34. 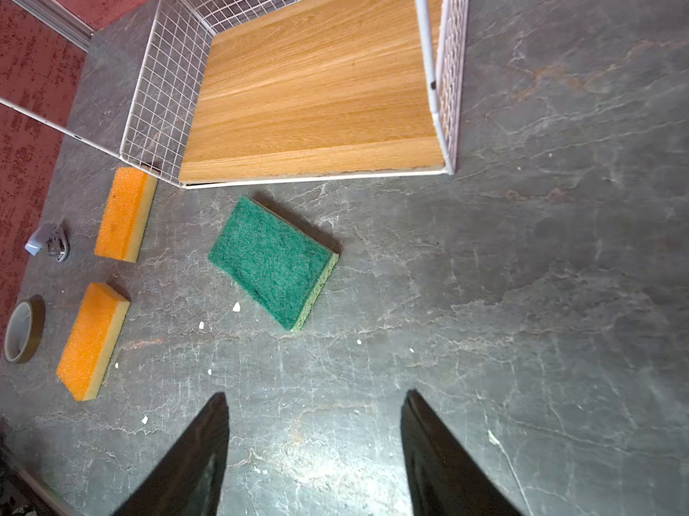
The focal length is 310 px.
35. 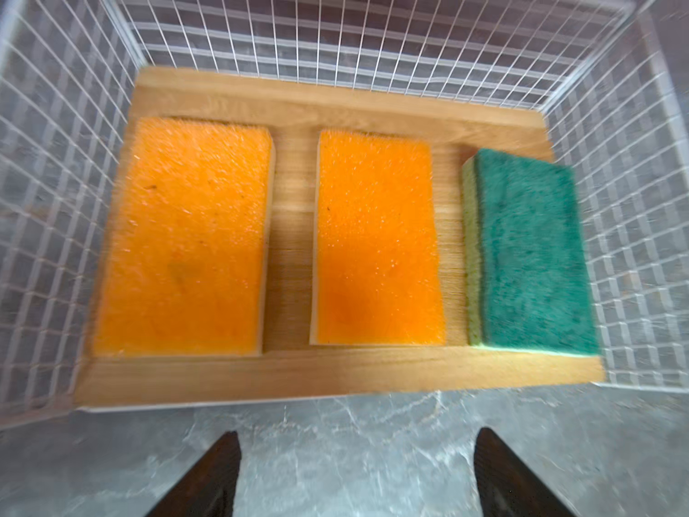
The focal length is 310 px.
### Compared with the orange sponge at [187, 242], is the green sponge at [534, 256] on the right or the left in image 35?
right

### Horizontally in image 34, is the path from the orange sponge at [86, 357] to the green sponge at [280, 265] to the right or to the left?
right

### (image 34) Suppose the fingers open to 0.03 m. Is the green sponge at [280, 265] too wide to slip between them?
yep

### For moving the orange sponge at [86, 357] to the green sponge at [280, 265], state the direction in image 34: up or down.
up

